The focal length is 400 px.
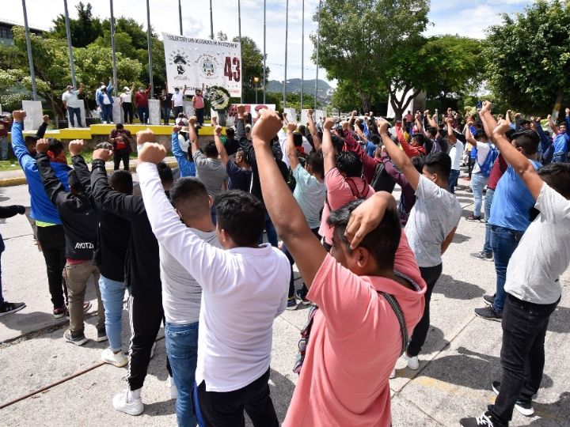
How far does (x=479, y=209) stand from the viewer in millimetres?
7992

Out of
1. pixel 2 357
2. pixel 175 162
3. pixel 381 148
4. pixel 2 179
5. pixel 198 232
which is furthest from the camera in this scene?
pixel 175 162

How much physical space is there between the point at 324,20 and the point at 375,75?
266 inches

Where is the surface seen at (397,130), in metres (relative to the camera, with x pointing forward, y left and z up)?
(6.95, -1.98, 1.47)

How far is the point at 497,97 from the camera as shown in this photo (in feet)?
62.6

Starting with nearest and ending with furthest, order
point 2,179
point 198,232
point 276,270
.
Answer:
point 276,270 < point 198,232 < point 2,179

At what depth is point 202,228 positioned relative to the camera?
256 cm

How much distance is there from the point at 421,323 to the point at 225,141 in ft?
16.3

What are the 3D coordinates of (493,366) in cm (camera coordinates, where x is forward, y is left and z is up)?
(353, -191, -140)

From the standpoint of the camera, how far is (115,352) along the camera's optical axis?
3.69m

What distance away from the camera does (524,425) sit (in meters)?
2.89

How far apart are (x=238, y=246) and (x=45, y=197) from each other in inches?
122

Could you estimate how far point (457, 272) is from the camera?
5637 mm

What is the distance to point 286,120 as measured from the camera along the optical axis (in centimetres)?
620

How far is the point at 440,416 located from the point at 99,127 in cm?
1649

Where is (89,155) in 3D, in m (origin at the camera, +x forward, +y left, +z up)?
(15.53, 7.19, 2.16)

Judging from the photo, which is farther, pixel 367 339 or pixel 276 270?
pixel 276 270

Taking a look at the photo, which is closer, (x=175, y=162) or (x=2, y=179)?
(x=2, y=179)

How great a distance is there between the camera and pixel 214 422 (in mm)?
2178

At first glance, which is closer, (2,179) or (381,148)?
(381,148)

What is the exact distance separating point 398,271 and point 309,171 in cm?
310

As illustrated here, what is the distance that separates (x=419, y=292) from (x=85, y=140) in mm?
16993

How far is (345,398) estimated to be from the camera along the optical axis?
1472 millimetres
